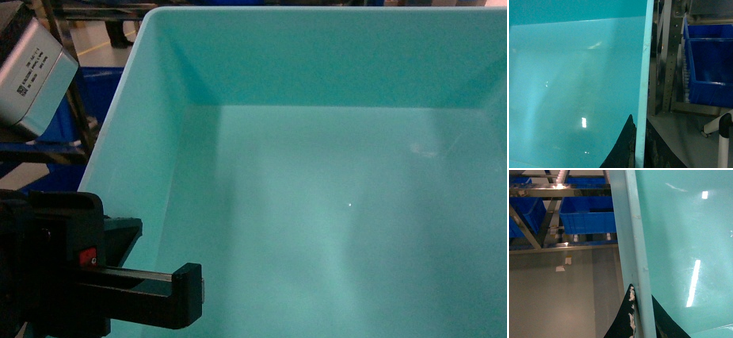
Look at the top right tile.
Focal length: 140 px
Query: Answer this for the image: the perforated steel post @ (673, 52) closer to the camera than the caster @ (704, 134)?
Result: Yes.
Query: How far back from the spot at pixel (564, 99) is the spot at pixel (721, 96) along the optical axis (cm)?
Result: Approximately 50 centimetres.
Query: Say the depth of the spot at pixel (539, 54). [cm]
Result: Approximately 22 centimetres.
